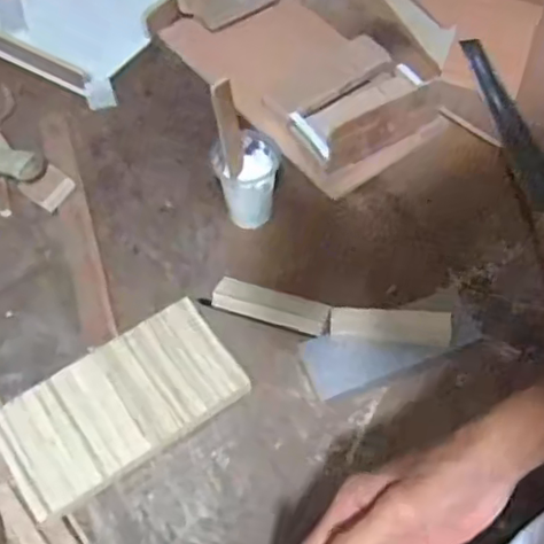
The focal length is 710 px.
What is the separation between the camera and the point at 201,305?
0.73m

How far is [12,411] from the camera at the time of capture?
0.66 metres

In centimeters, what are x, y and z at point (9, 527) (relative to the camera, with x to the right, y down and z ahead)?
(-23.4, 23.0, 66.8)

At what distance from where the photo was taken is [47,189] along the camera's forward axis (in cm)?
80.5

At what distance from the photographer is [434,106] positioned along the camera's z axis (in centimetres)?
80.3

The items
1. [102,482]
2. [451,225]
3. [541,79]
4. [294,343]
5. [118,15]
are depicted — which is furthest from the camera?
[118,15]

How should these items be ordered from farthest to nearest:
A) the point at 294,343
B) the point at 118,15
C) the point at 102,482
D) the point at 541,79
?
the point at 118,15
the point at 541,79
the point at 294,343
the point at 102,482

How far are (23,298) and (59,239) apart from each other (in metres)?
0.07

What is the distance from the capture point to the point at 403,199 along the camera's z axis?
31.06 inches

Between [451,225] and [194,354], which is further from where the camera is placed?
[451,225]

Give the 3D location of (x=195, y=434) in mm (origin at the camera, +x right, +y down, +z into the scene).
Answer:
(-68, 148, 658)

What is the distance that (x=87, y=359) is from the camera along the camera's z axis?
0.68 metres

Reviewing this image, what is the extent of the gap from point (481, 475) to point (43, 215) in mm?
568

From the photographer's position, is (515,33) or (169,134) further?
(515,33)

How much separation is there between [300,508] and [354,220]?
12.57 inches

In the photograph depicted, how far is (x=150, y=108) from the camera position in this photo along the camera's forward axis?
34.86 inches

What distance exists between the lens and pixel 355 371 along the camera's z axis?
0.67 meters

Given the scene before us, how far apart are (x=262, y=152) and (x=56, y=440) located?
1.110 ft

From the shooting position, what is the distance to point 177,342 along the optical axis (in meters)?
0.69

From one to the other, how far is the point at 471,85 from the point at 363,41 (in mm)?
143

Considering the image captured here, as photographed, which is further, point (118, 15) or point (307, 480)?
point (118, 15)

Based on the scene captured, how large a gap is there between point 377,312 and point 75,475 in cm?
30.3

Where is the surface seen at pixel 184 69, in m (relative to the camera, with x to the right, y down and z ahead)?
(-0.112, -0.262, 0.936)
